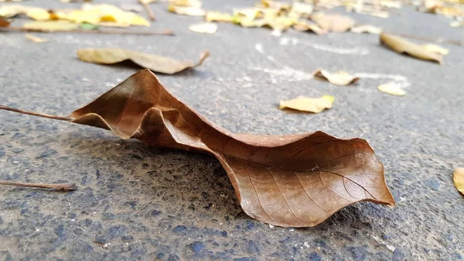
Q1. The leaf fragment at (139,59) or the pale yellow leaf at (409,48), which one's closer?
A1. the leaf fragment

Q2. Point (9,206) or the dry stick at (91,31), which one's closer?
A2. point (9,206)

Q3. What is the depth value of point (195,209)?
A3. about 25.4 centimetres

Q4. Depth reading at point (109,218)?
A4. about 24.7 centimetres

Q5. What's the as-the-crow-flies distance from the pale yellow leaf at (409,48) to the dry stick at (91,31)?
A5. about 23.9 centimetres

